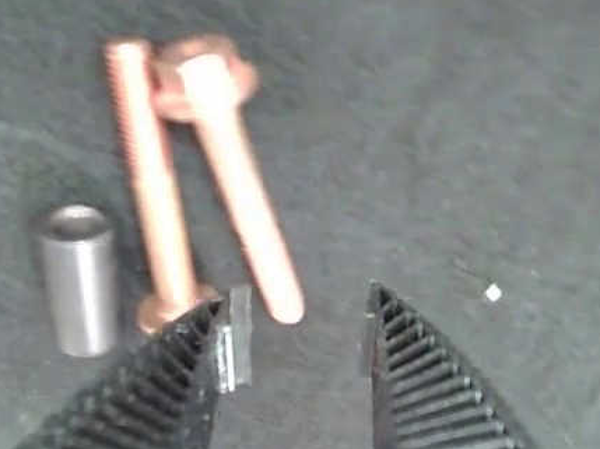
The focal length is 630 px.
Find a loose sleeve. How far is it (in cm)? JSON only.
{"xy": [81, 281], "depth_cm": 15.4}
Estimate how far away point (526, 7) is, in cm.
12.3
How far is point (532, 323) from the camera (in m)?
0.166
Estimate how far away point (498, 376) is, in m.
0.178
